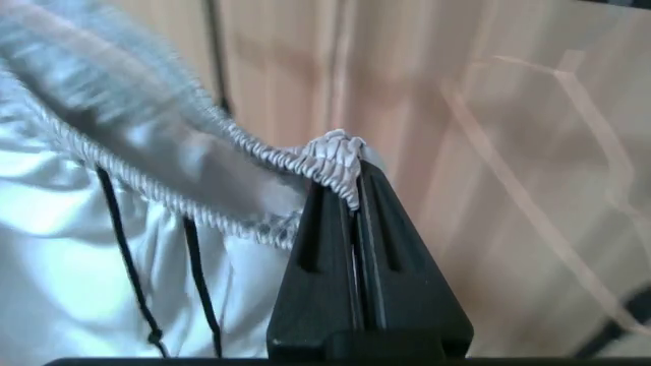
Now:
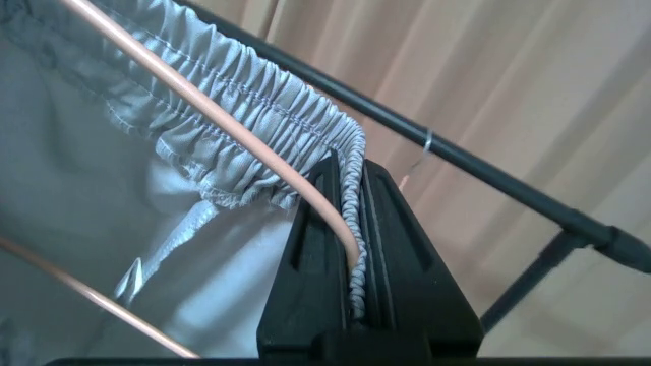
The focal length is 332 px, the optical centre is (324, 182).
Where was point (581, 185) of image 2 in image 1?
out of view
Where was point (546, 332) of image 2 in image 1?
out of view
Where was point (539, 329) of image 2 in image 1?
out of view
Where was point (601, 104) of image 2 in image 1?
out of view
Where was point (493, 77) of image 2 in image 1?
out of view
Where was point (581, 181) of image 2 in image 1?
out of view
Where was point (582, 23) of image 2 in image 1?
out of view
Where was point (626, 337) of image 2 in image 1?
out of view
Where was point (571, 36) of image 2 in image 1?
out of view
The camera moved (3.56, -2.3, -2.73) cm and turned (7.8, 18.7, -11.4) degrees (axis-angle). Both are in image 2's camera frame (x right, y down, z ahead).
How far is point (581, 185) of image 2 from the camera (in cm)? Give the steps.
In image 1: out of view, so can't triangulate
Depth ≈ 59.1 cm
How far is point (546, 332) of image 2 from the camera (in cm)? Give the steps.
In image 1: out of view, so can't triangulate
Depth ≈ 74.4 cm
